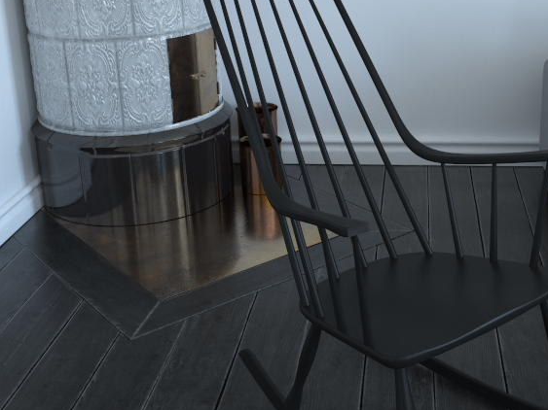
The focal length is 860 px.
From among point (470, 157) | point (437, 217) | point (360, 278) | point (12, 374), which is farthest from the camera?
point (437, 217)

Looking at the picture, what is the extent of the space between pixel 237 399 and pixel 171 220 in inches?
45.2

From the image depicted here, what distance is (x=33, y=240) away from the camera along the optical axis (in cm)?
305

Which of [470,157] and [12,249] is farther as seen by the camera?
[12,249]

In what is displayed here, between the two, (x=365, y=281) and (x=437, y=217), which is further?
(x=437, y=217)

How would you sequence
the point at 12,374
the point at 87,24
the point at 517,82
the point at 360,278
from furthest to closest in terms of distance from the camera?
the point at 517,82 > the point at 87,24 > the point at 12,374 > the point at 360,278

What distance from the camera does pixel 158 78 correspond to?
2977 mm

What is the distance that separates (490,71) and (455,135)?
0.30 metres

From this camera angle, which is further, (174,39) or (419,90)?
(419,90)

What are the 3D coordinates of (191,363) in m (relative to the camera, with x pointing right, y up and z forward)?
(-0.21, -0.41, 2.28)

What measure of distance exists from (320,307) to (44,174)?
1773mm

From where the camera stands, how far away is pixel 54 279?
2765mm

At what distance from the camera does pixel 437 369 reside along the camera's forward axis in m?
2.16

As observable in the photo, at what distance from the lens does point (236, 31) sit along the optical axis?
3.50 meters

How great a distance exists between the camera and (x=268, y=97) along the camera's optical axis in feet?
11.8

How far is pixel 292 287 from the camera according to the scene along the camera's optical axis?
264 centimetres

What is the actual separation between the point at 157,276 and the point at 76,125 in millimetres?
673

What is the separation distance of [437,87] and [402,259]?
62.7 inches

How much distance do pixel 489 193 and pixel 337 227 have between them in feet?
6.25

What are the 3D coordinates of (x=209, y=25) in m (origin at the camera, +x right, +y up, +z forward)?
(-0.24, 0.66, 3.11)

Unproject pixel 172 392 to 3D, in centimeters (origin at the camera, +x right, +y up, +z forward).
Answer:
(-25, -46, 217)

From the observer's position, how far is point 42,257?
9.57ft

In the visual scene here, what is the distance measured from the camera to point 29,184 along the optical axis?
3.24 metres
